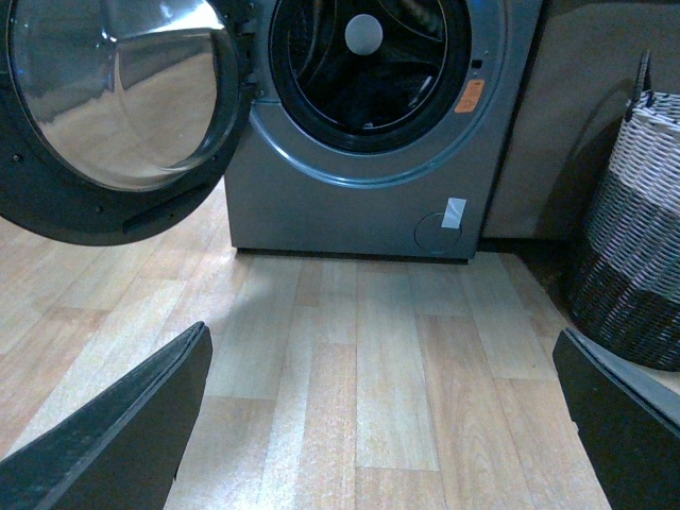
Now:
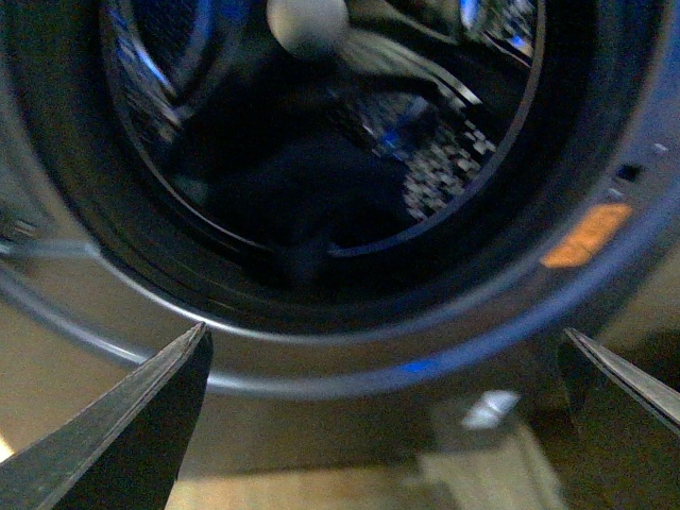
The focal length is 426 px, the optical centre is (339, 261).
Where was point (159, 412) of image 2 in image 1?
on the gripper
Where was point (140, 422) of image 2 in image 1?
on the gripper
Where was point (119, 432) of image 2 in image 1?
on the gripper
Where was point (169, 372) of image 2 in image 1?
on the gripper
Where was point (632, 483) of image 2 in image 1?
on the gripper
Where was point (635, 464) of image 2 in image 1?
on the gripper
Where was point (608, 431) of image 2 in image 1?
on the gripper
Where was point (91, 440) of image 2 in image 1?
on the gripper
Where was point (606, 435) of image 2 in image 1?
on the gripper
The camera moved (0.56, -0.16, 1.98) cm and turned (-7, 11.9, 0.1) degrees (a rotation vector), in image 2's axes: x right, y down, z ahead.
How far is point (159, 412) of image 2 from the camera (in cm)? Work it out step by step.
Same point in image 1: it moves with the camera, so can't triangulate
Estimated depth ≈ 7.7 cm
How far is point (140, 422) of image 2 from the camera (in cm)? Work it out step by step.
Same point in image 1: it moves with the camera, so can't triangulate
Estimated depth ≈ 7.1 cm
